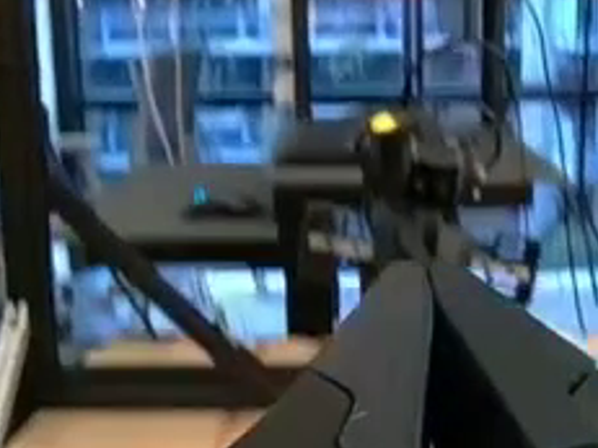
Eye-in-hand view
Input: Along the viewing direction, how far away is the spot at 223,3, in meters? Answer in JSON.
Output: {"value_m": 3.82}
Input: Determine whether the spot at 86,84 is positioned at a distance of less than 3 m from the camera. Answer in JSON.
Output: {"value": false}
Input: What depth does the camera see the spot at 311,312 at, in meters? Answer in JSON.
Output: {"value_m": 1.19}
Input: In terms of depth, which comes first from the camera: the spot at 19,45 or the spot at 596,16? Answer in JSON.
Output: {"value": "spot at 19,45"}
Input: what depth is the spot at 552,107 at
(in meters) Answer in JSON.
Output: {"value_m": 3.78}
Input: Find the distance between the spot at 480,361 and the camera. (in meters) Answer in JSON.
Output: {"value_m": 0.08}
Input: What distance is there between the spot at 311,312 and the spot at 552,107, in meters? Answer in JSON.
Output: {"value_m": 2.92}
